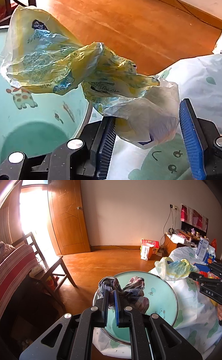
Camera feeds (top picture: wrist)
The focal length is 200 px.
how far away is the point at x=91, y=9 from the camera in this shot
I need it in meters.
1.408 meters
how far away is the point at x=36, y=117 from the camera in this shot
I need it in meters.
0.406 meters
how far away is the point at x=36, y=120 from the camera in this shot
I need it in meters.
0.408 meters
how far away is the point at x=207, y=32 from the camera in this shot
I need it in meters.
1.385 meters
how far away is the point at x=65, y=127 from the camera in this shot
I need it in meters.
0.393 meters
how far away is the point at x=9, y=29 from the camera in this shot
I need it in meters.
0.130 meters
